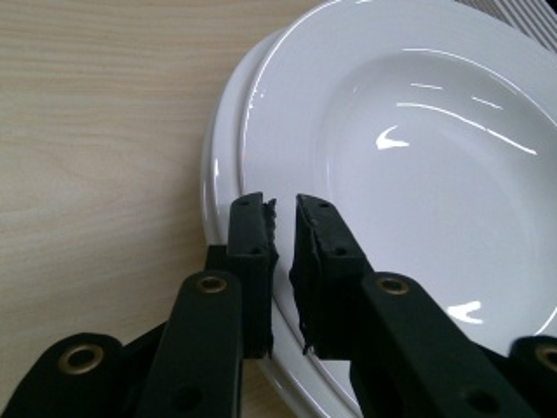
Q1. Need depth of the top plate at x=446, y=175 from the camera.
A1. The depth is 20.7 centimetres.

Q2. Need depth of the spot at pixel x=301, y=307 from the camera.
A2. The depth is 9.0 centimetres.

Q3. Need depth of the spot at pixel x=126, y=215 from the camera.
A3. The depth is 14.6 centimetres.

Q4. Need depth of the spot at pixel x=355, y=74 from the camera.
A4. The depth is 17.5 centimetres.

